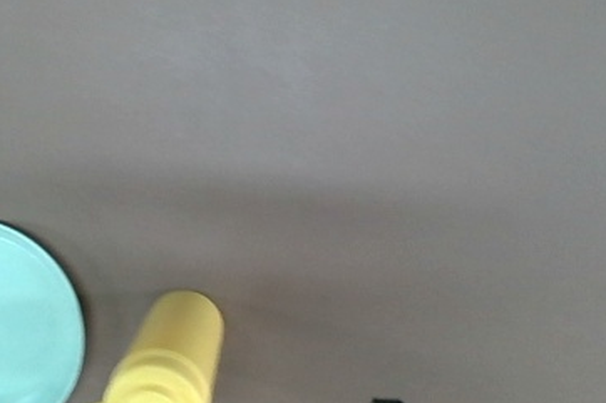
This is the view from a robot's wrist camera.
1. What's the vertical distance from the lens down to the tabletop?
about 53.7 centimetres
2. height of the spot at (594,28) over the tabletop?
about 0.0 centimetres
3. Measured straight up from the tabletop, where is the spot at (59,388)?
about 1.7 centimetres
